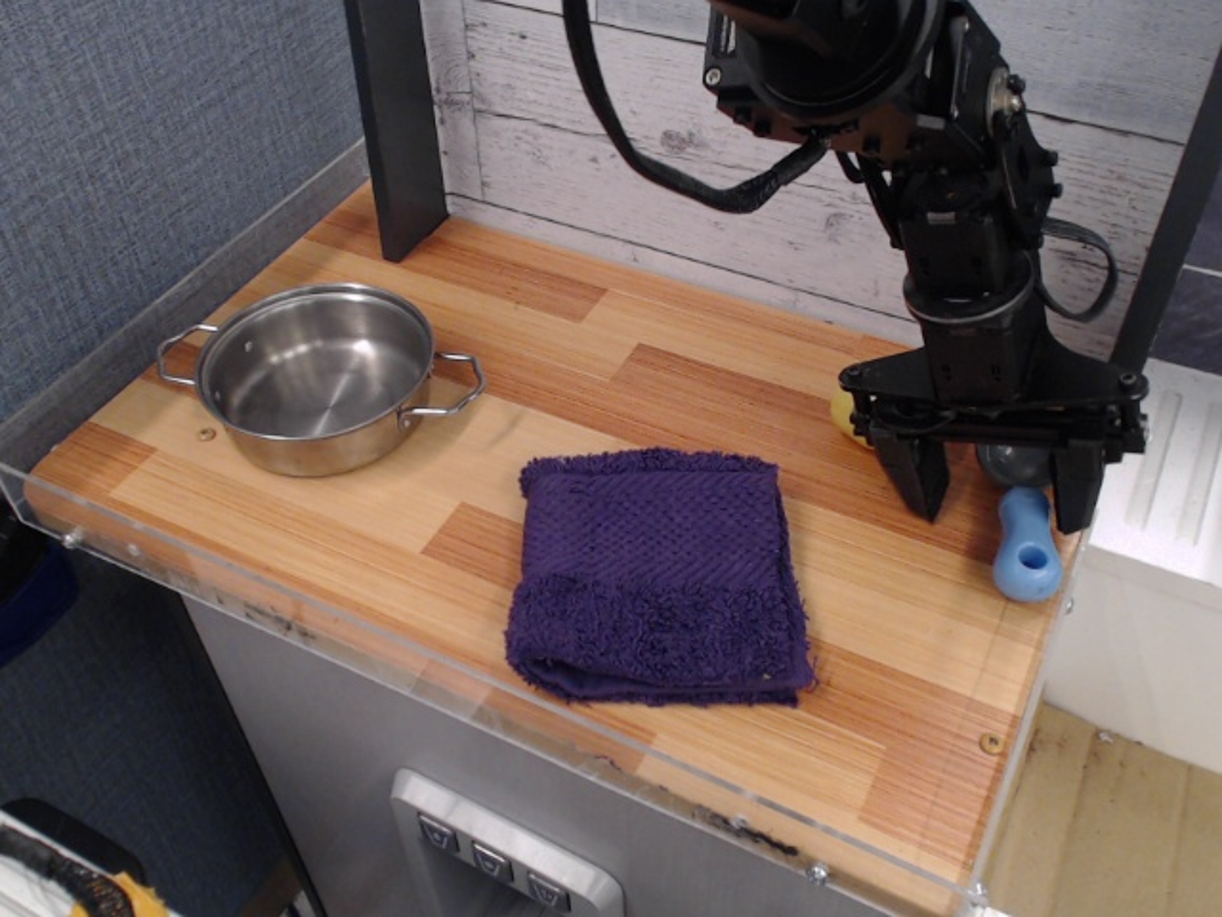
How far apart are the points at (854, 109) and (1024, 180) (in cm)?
10.1
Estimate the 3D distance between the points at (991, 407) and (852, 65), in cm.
18.1
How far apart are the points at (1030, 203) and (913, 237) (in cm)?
3.4
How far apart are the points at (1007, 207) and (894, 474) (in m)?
0.121
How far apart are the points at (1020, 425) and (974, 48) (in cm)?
15.5
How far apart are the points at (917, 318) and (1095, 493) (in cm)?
9.6
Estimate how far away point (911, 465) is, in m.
0.430
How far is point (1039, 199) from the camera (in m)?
0.353
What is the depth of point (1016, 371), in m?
0.381
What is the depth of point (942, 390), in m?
0.399
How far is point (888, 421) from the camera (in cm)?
42.5
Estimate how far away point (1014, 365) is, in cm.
37.9
